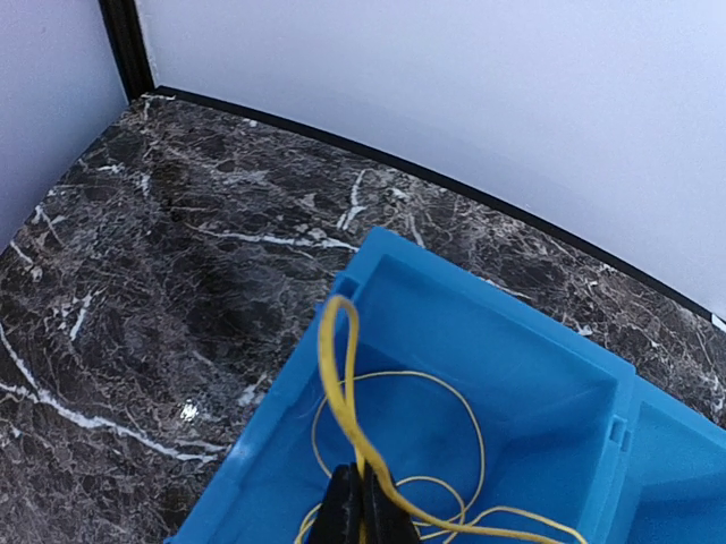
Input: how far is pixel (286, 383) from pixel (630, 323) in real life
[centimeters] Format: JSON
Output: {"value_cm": 33.6}
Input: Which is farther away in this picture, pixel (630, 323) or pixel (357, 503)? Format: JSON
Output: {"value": "pixel (630, 323)"}
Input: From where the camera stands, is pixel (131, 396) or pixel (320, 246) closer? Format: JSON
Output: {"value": "pixel (131, 396)"}
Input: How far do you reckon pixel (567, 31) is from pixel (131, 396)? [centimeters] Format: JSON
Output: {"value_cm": 40.9}
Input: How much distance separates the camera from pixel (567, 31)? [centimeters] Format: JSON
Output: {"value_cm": 21.9}
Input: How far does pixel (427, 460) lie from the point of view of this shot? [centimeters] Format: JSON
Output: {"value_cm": 23.0}
